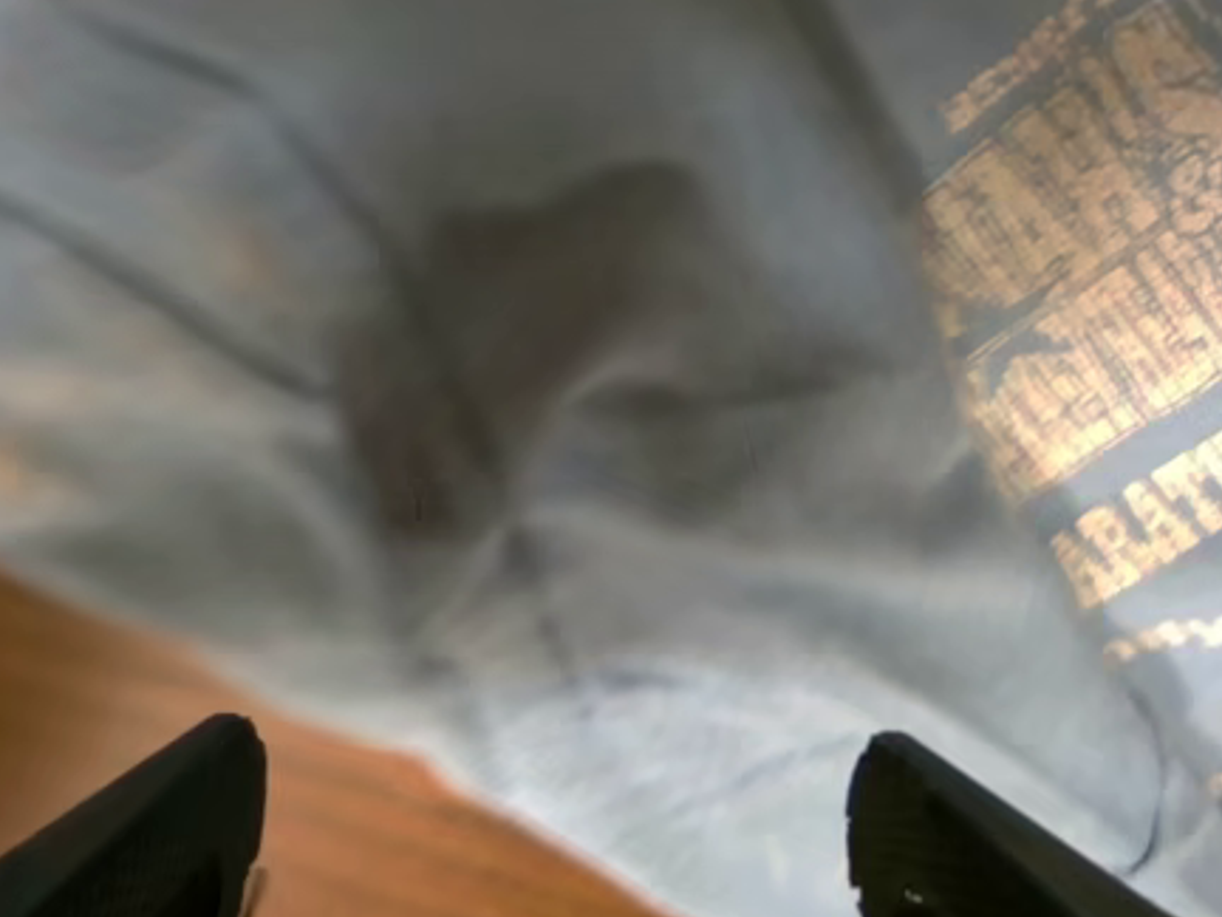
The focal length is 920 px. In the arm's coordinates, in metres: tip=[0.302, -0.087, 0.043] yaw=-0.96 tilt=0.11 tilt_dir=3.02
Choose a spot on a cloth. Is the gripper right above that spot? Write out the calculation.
Cloth: pixel (714, 349)
Where the gripper would land: (582, 492)
Offset right in the picture: about 0.017 m
Offset up in the picture: about 0.025 m
Picture right, in the arm's axes = (cos(yaw), sin(yaw)) = (cos(-0.96), sin(-0.96)) = (0.574, -0.819)
Picture up, in the arm's axes = (-sin(yaw), cos(yaw)) = (0.819, 0.574)
Move = offset right * picture right + offset up * picture up = 0.017 * (0.574, -0.819) + 0.025 * (0.819, 0.574) = (0.030, 0.000) m
Target = tip + move = (0.302, -0.087) + (0.030, 0.000) = (0.332, -0.087) m
Length of the move = sqrt(0.030^2 + 0.000^2) = 0.030 m
Lined up (within 0.02 m)? 0.030 >= 0.02, so no
